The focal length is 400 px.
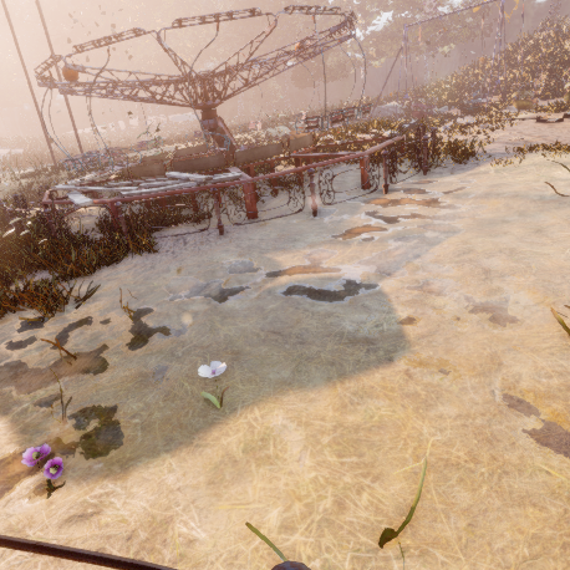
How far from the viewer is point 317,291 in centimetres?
501

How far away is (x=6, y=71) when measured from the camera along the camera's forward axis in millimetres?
56200

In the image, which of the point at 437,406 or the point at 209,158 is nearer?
the point at 437,406

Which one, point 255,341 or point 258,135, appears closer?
point 255,341

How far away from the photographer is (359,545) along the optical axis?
7.07ft

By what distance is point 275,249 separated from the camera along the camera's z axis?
6.74m

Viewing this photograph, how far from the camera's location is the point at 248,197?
858 cm

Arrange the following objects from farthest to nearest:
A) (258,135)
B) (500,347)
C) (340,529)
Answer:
1. (258,135)
2. (500,347)
3. (340,529)

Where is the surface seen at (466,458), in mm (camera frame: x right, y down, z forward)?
(1076, 1046, 2599)

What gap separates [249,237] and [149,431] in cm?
501

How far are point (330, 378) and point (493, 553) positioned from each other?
1567 mm

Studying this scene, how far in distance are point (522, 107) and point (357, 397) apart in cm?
2700

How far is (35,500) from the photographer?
255cm

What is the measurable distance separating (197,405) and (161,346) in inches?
45.6

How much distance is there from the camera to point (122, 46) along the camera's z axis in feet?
178

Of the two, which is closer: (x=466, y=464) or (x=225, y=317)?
(x=466, y=464)

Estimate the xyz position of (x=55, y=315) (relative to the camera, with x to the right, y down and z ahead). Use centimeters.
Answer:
(-323, 43, 528)

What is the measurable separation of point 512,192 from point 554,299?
14.0ft

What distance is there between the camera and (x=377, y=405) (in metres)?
3.13

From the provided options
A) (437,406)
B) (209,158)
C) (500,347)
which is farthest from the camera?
(209,158)

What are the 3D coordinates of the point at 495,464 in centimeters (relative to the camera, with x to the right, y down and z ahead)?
(122, 105, 254)

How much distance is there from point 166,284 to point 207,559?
167 inches

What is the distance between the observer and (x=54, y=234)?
332 inches
